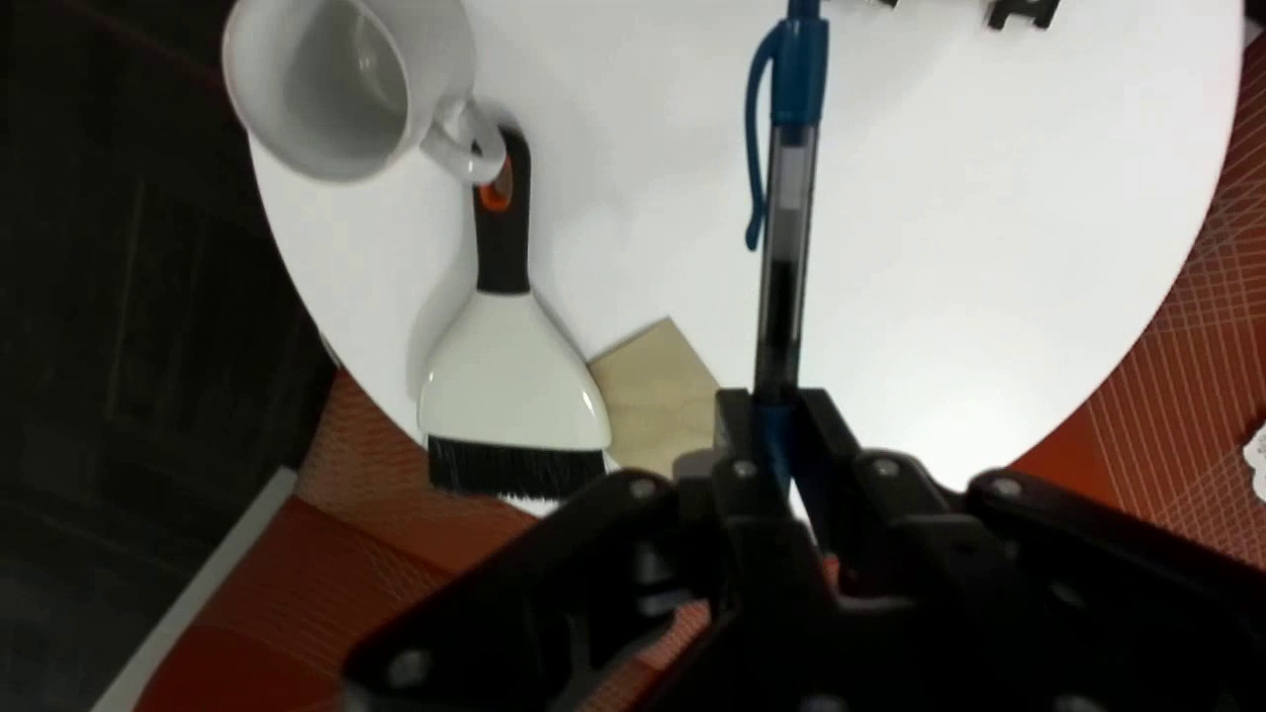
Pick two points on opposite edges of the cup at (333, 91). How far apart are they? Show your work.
True size ≈ 12.5 cm
Edge pixels: (228, 91), (471, 91)
Size in pixels = 471 − 228 = 243 px
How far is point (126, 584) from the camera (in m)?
1.764
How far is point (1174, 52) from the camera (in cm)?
40.0
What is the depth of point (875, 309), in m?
0.496
